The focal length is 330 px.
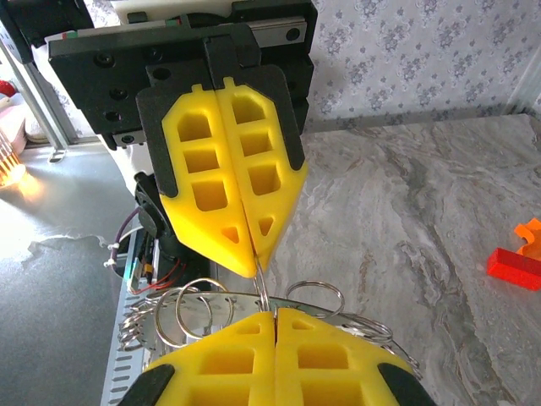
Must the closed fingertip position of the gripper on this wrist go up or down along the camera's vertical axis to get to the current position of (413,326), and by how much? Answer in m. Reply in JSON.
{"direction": "down", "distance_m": 0.114}

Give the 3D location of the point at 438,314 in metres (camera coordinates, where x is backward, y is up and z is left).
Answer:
(-0.411, -0.139, -0.209)

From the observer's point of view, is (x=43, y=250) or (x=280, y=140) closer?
(x=280, y=140)

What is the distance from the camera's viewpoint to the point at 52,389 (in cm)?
35.6

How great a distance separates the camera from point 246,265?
10.8 centimetres

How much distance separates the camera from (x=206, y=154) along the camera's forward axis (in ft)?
0.369

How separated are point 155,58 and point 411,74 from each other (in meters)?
0.698

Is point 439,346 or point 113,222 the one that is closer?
point 439,346

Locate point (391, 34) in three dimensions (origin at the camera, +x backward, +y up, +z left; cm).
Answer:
(-62.4, 32.2, -22.9)

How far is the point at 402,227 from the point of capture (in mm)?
508

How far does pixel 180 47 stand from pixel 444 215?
1.690ft

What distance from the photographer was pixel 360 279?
447mm

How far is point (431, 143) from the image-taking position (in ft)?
2.166

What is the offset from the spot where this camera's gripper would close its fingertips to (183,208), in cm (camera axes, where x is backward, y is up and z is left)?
(-1.3, 3.4, 2.9)

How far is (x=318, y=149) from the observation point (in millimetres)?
649

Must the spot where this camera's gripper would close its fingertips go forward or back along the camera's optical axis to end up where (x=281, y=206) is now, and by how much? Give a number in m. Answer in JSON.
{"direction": "forward", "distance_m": 0.020}

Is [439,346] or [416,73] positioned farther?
[416,73]

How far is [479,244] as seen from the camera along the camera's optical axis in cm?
48.6

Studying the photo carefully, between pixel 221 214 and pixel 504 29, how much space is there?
0.805 meters

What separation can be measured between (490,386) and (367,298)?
15.4 centimetres

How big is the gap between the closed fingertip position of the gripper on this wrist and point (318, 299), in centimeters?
35.0

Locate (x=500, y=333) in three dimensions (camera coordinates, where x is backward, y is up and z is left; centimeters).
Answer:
(-39.3, -15.7, -27.6)

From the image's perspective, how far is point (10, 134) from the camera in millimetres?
628

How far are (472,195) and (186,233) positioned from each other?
0.577m

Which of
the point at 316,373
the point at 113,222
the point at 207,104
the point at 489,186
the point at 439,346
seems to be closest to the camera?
the point at 316,373

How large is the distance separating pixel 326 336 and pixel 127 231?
1.621 feet

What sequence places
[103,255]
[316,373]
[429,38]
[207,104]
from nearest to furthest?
[316,373], [207,104], [103,255], [429,38]
